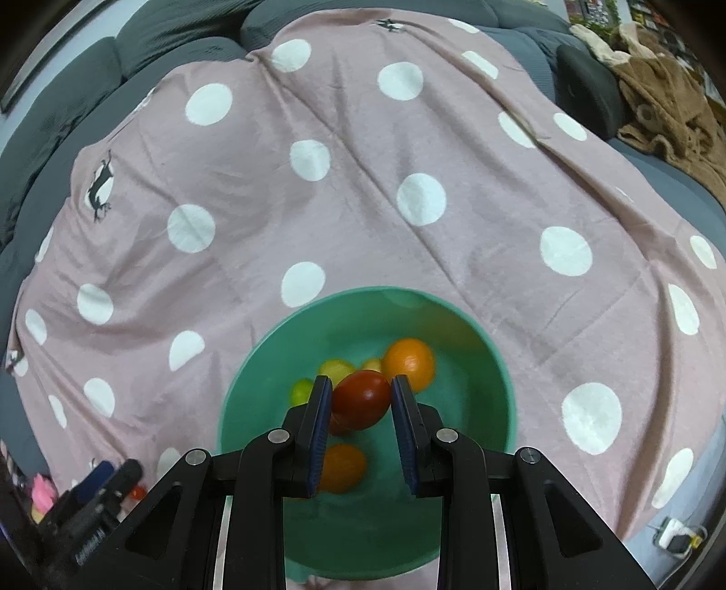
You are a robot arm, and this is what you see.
(1) what depth is the surface at (552, 384) at
Answer in m. Tell me briefly.
Solution: 0.205 m, roughly.
(2) What depth does the camera see the dark red fruit at (361, 400) at (m)? Answer in a sentence.
Solution: The camera is 0.121 m from the dark red fruit at (361, 400).
(3) Depth to the surface at (539, 363), please. Answer in m. Tell me briefly.
Solution: Depth: 0.221 m.
(4) Which object lies further away from the lens, the green bowl at (477, 363) or the pink blanket at (363, 181)? Answer in a sentence.
Solution: My answer is the pink blanket.
(5) What's the camera's distance to the surface at (422, 383) (m)? Answer in a sentence.
Solution: Its depth is about 0.208 m.
